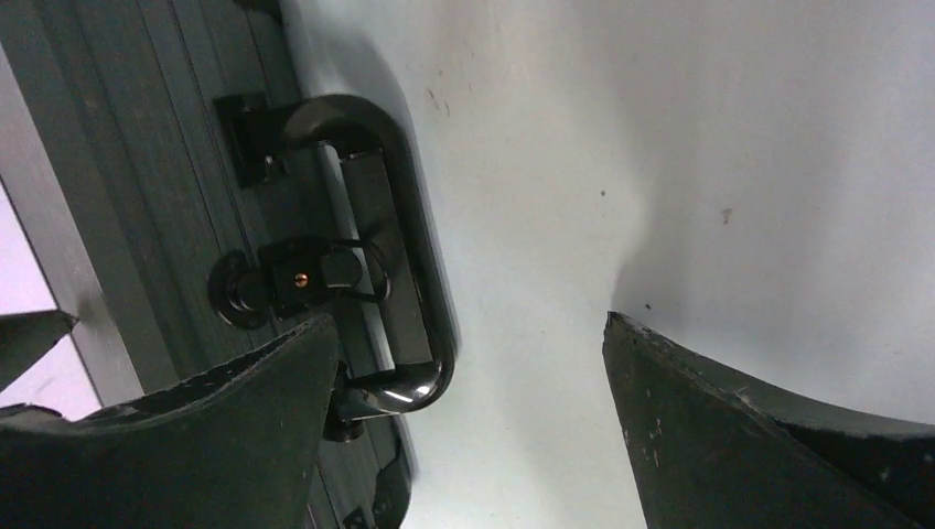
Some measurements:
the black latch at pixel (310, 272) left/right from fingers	Left by 6.9 centimeters
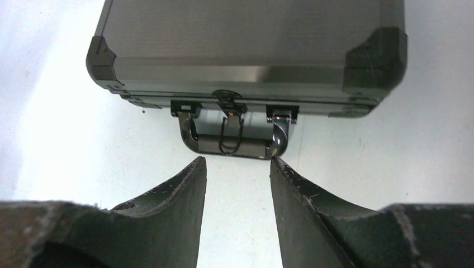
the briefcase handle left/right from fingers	Right by 1.6 centimeters
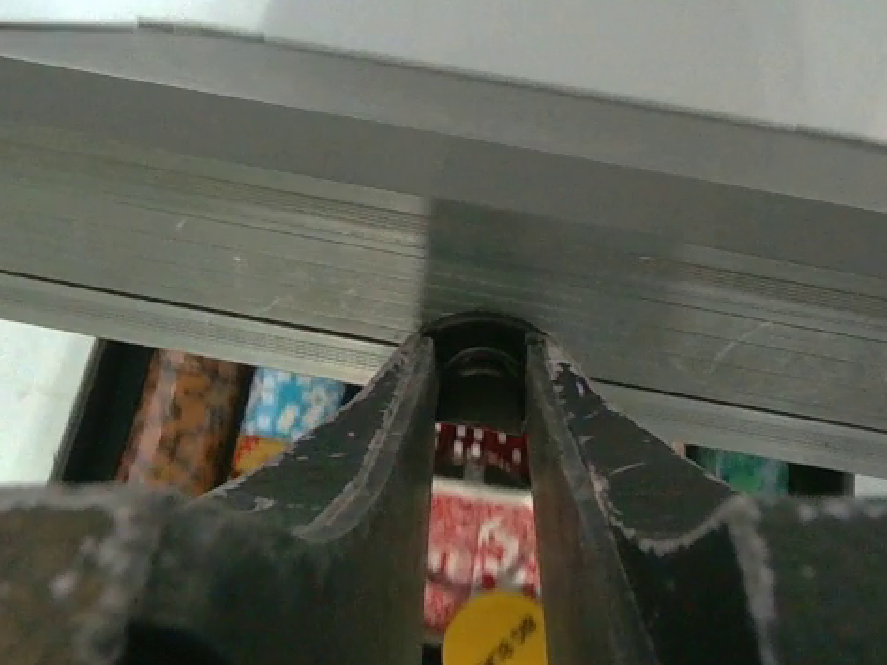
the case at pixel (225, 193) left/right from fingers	Left by 4.6 centimeters
